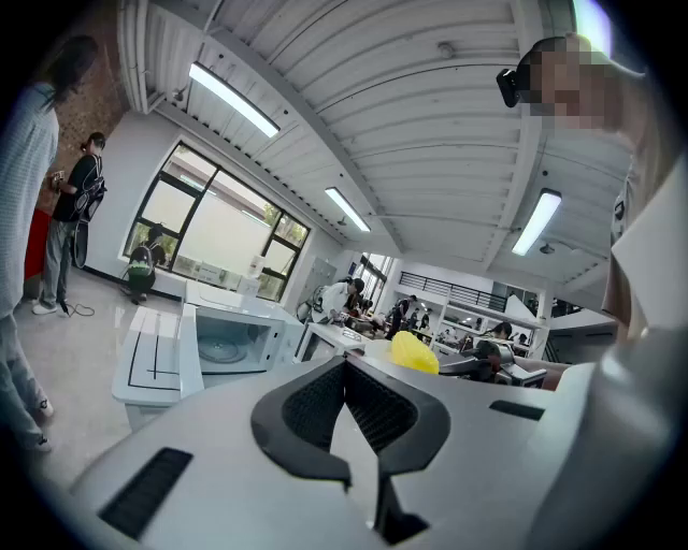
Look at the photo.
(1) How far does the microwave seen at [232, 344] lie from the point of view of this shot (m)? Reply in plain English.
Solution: That's 0.61 metres.
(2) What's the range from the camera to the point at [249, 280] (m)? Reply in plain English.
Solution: About 2.75 metres.
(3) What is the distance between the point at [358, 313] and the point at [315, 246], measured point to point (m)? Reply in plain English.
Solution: About 2.40 metres.
